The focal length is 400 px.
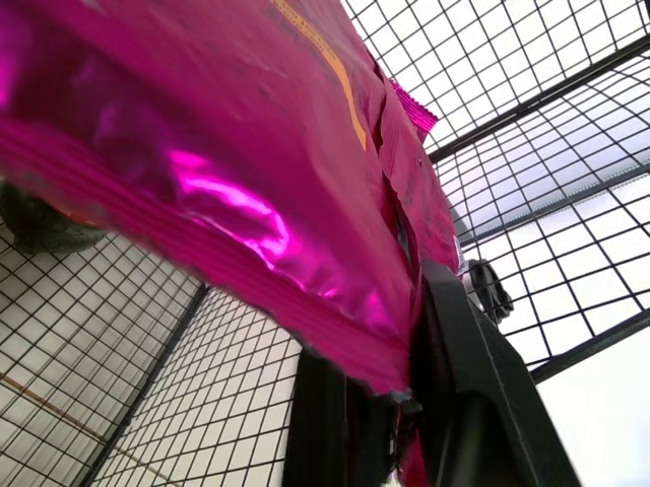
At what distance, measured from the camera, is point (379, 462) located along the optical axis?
6.8 cm

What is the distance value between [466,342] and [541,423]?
15 millimetres

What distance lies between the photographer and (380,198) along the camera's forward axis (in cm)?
8.4

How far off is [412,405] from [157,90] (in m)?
0.06

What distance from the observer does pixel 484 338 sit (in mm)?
67

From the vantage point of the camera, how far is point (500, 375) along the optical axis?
0.06 meters

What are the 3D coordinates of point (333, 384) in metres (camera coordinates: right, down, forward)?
(0.002, 0.022, 0.063)

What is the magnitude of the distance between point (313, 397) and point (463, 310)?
3.0 centimetres

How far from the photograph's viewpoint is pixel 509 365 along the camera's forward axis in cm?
6.4

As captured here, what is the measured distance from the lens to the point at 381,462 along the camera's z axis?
0.223 feet

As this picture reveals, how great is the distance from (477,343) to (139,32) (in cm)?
6.9

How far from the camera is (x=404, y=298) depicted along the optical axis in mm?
68

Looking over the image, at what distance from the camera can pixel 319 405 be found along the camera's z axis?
62 millimetres

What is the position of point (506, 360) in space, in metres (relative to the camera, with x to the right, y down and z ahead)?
(0.031, 0.019, 0.065)

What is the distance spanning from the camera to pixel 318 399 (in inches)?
2.46

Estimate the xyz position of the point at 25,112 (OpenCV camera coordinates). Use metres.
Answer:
(-0.034, -0.015, 0.046)
